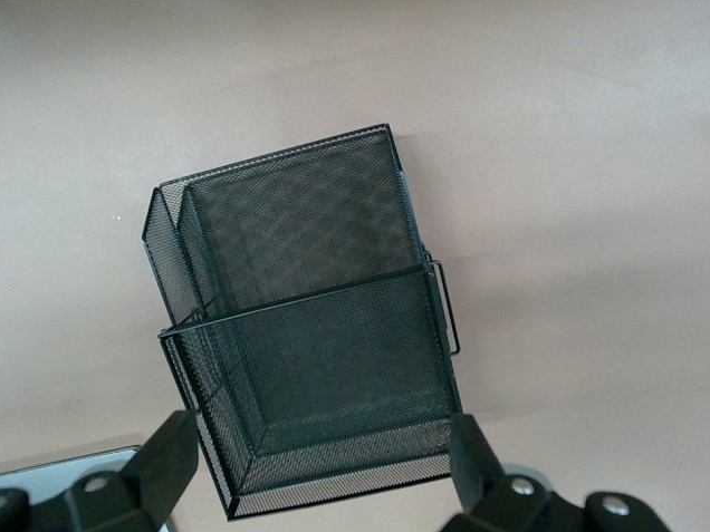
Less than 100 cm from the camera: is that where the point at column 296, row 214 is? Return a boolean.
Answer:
True
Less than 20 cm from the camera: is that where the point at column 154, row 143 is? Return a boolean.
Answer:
False
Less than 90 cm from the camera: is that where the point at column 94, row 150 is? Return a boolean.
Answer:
True
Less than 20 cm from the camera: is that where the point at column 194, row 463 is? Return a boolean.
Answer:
True
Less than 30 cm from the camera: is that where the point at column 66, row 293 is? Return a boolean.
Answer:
False
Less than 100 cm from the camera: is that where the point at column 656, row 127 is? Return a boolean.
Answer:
True
